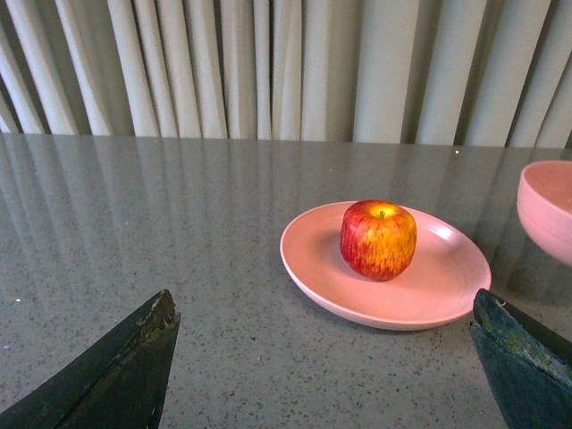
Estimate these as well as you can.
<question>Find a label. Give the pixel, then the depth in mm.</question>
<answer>not visible</answer>
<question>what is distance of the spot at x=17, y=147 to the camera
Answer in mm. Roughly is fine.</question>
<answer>677 mm</answer>
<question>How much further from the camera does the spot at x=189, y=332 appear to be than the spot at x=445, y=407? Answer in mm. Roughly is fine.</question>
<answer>52 mm</answer>
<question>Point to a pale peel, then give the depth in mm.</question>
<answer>pale peel not visible</answer>
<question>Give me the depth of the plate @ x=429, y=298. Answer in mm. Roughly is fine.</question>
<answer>318 mm</answer>
